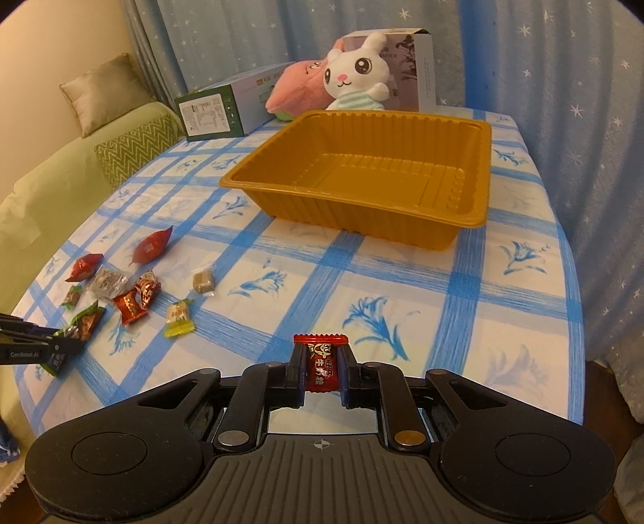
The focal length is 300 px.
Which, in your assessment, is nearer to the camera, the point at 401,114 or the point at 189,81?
the point at 401,114

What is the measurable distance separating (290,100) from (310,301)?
459 millimetres

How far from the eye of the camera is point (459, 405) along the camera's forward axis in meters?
0.07

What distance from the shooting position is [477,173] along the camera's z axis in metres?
0.24

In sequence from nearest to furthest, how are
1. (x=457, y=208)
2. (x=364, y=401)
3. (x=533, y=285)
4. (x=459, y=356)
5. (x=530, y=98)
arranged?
1. (x=364, y=401)
2. (x=459, y=356)
3. (x=533, y=285)
4. (x=457, y=208)
5. (x=530, y=98)

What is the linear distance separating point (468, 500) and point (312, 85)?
0.65 m

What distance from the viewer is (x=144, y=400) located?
0.218 ft

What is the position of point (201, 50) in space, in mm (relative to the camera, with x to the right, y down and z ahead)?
(-528, -1012, 974)

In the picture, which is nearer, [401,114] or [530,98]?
[401,114]

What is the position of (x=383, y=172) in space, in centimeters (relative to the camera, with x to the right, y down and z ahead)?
(8.3, -14.0, 37.6)

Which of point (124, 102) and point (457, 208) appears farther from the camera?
point (124, 102)

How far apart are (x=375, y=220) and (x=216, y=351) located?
7.18 inches

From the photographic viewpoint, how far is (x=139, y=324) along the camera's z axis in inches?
11.04

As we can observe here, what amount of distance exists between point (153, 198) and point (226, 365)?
40.2cm

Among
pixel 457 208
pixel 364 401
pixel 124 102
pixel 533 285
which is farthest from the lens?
pixel 124 102

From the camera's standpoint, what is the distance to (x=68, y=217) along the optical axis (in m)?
1.05

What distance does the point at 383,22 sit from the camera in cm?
49.9

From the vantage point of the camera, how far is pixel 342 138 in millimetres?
410

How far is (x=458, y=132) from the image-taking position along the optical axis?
1.057 ft

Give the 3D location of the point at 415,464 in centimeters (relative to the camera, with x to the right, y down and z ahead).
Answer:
(1.8, 3.6, 4.8)

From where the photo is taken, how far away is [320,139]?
1.390 ft

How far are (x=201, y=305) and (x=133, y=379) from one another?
4.01 inches

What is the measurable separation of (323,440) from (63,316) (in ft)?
1.49
